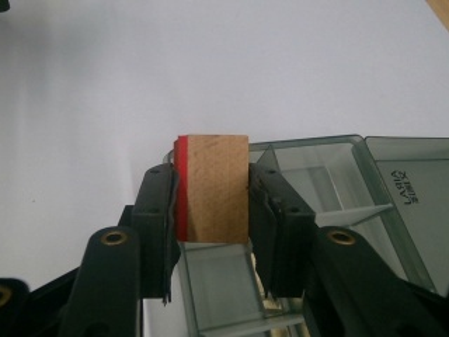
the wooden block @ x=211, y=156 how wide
Approximately 1.9 cm.
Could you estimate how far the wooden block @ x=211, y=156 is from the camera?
Approximately 8.4 cm.
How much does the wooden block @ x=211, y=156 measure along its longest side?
Approximately 2.9 cm.
